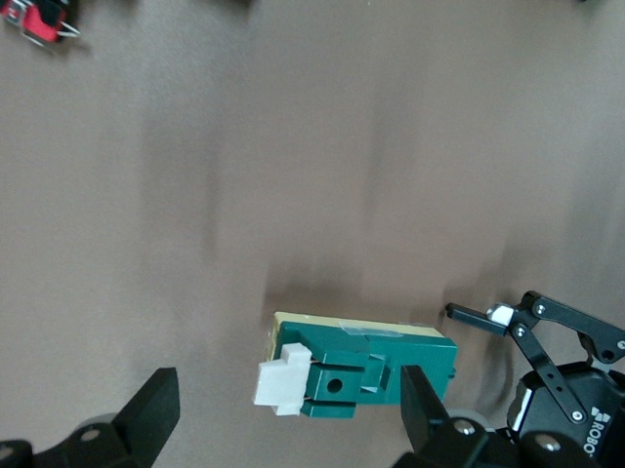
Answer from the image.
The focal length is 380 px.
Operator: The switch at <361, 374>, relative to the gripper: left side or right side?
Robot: Should be right.
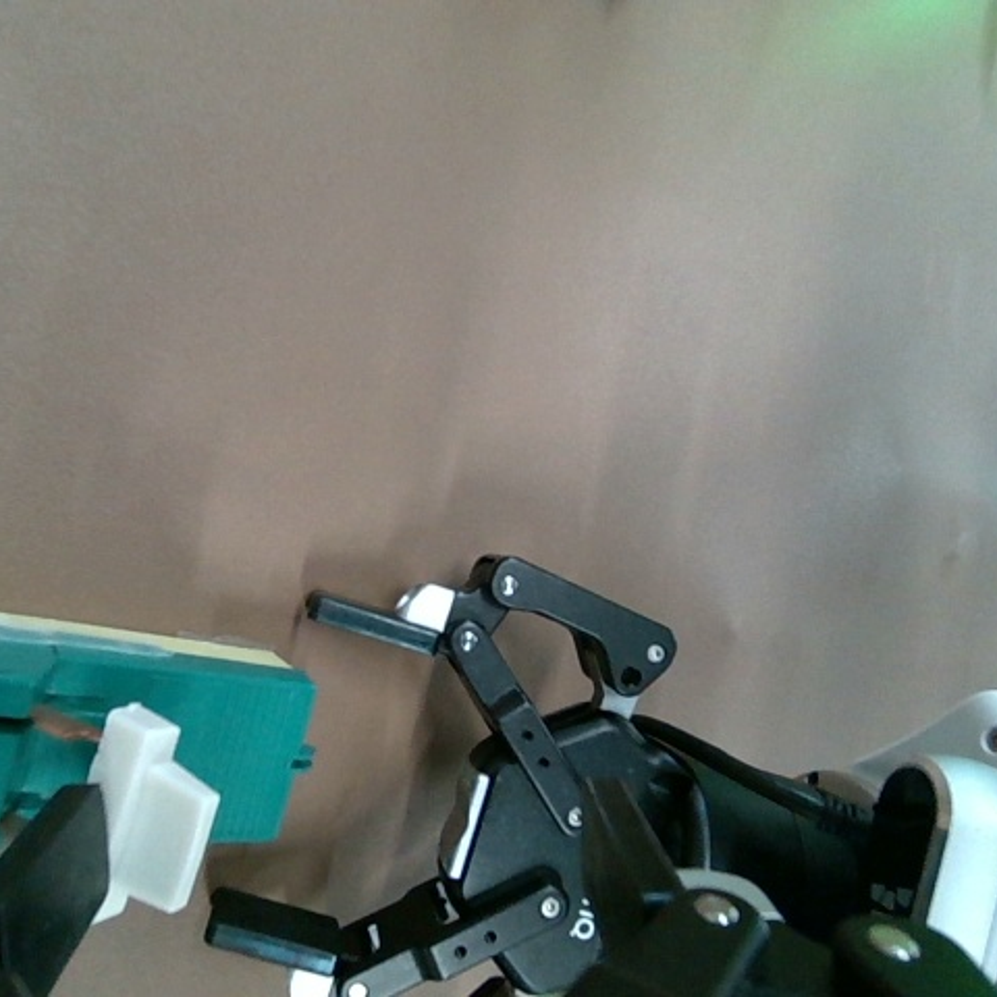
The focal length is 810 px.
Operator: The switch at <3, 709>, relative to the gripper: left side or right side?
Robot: Should be left.
